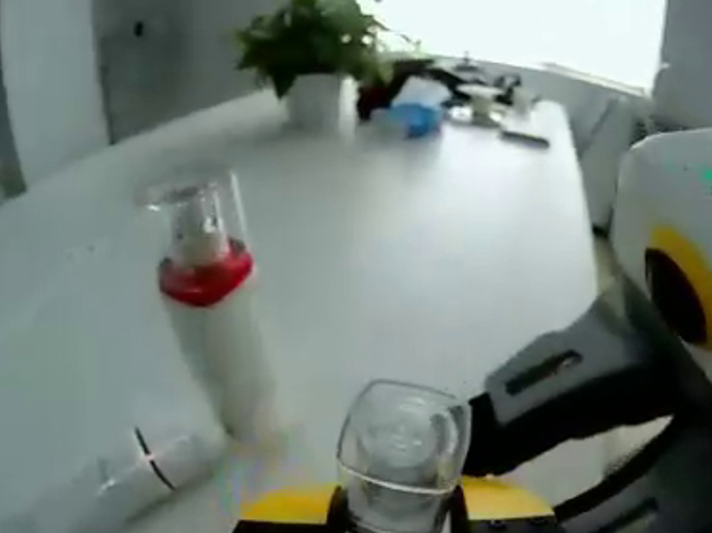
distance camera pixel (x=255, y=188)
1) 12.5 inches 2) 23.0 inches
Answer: 2
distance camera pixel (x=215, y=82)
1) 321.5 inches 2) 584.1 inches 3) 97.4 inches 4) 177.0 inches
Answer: 3
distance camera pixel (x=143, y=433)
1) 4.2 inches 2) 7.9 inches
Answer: 2
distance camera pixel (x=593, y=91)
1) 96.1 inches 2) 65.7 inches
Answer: 2
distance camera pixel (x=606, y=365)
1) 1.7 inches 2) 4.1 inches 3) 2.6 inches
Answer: 2
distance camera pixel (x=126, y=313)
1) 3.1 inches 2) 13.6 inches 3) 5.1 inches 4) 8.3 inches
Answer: 2
